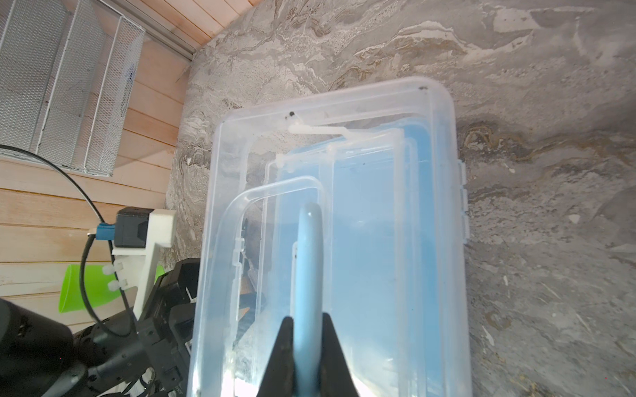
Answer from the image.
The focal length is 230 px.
What's the camera-distance offset of pixel (79, 63) beyond pixel (101, 338) in cm?
26.8
